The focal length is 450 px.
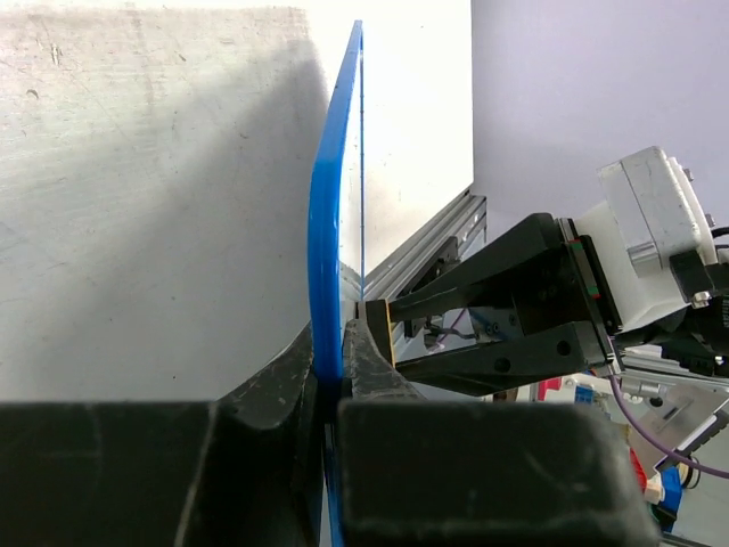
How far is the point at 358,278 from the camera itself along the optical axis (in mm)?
422

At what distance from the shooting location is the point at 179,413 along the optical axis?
35 millimetres

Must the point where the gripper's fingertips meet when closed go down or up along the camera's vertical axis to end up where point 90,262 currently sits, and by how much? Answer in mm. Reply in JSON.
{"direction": "up", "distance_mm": 24}

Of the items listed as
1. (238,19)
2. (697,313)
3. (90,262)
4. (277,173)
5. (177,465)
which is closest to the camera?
(177,465)

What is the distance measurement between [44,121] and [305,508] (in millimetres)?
186

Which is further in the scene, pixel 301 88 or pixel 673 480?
pixel 673 480

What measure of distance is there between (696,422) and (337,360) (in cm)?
91.4

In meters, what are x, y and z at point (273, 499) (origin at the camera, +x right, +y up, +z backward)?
(-0.011, -0.030, -0.060)

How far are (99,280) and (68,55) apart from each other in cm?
9.7

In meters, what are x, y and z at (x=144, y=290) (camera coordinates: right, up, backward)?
(-0.108, -0.006, -0.227)

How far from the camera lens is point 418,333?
0.60 m

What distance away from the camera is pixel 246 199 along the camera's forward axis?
28.7 cm

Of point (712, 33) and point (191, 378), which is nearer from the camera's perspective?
point (191, 378)

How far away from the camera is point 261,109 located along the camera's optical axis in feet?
0.95

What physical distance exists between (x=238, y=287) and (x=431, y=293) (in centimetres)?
12.3

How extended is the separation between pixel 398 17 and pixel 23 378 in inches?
17.58

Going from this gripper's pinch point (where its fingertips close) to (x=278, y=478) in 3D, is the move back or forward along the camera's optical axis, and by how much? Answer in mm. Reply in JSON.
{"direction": "back", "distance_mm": 94}

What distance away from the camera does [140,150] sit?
21.7cm

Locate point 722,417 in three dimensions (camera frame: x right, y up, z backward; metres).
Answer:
(0.599, -0.228, -0.722)

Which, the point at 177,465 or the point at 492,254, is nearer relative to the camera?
the point at 177,465

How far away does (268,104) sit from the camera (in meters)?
0.29

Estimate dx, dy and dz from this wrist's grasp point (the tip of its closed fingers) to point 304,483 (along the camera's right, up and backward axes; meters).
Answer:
(-0.004, -0.019, 0.072)

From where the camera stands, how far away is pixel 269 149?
0.987 ft

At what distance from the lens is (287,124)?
31.6cm

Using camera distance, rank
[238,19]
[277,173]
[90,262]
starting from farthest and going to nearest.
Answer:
1. [277,173]
2. [238,19]
3. [90,262]

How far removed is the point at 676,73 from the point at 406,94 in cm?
43.8

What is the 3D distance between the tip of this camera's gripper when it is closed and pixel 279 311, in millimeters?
188
